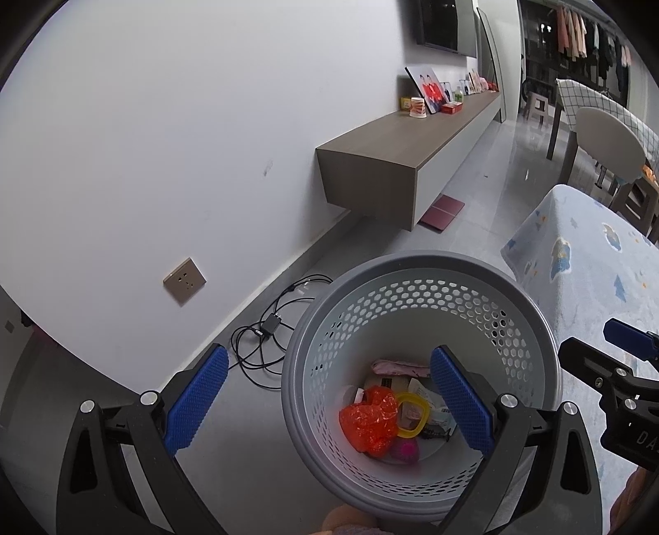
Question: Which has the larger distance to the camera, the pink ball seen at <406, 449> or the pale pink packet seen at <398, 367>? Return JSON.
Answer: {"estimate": "pale pink packet"}

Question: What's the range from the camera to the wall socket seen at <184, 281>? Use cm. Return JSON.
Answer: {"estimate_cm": 52.8}

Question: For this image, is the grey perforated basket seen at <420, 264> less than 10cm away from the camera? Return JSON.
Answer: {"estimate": false}

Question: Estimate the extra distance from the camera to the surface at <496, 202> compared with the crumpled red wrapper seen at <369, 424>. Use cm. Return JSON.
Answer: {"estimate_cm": 74.4}

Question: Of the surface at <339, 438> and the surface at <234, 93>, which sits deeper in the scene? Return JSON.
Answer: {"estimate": "surface at <234, 93>"}

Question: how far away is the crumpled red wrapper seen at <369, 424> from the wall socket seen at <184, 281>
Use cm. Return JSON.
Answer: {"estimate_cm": 49.7}

